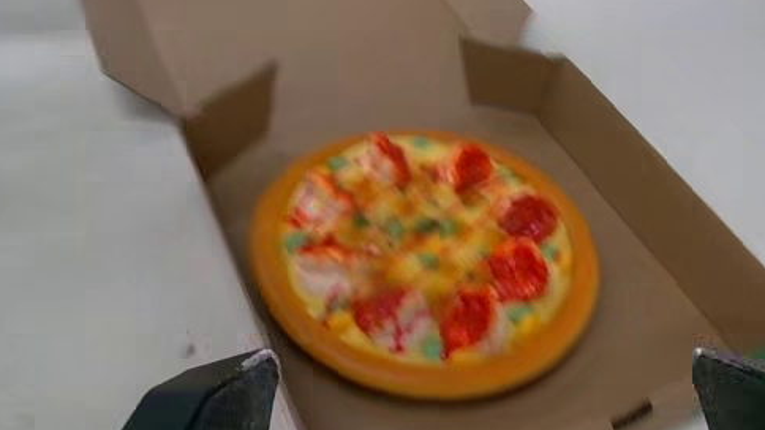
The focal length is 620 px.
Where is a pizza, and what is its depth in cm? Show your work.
Position in the image: (419, 252)
Opposite edges: (255, 264), (595, 264)
Size in the image = 595 - 255 = 340 px
True size ≈ 16.0 cm
Depth = focal length × true size / size in the image = 620 × 16.0 / 340 = 29.2 cm
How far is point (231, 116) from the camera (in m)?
0.314
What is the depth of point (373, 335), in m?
0.260
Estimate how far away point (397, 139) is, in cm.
33.4
